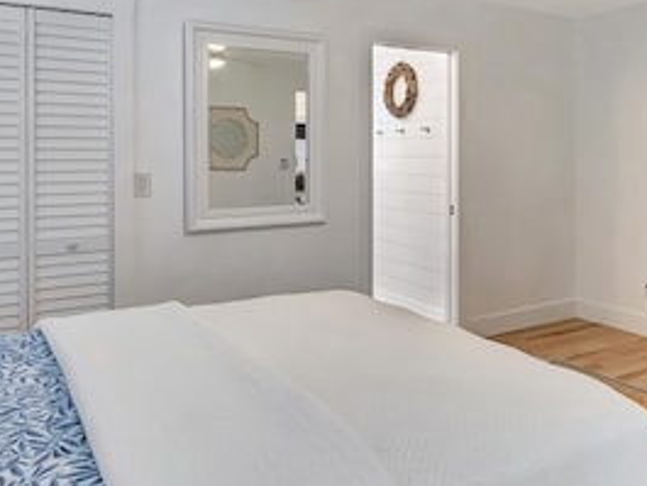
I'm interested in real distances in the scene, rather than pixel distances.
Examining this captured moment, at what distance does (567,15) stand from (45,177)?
372 centimetres

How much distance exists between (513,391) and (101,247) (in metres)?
2.43

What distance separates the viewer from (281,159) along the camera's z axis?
3.82m

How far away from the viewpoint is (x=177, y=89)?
11.5 feet

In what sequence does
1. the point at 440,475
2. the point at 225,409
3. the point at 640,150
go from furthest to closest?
1. the point at 640,150
2. the point at 225,409
3. the point at 440,475

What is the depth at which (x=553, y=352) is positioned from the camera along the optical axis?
165 inches

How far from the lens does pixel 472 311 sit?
15.0ft

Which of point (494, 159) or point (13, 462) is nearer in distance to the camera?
point (13, 462)

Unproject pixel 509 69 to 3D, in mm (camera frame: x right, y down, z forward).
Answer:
(1360, -1267, 4506)

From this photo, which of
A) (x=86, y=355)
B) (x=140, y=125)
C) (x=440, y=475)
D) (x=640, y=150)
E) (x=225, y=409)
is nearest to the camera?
(x=440, y=475)

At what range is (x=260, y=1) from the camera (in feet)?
11.8

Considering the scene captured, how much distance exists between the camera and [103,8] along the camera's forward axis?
3.27m

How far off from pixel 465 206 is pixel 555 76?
4.28ft

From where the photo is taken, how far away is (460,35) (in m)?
4.26

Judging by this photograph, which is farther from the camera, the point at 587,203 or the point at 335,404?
the point at 587,203

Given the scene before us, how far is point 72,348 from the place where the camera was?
197 cm

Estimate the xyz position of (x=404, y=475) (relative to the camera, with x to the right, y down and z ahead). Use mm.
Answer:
(158, 414, 1263)

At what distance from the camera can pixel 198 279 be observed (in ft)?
12.1

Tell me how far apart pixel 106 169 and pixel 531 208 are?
9.65ft

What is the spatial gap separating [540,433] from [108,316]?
59.6 inches

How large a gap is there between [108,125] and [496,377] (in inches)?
95.9

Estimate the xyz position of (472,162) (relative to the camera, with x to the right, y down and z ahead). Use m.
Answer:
(1.06, -0.58, 4.45)
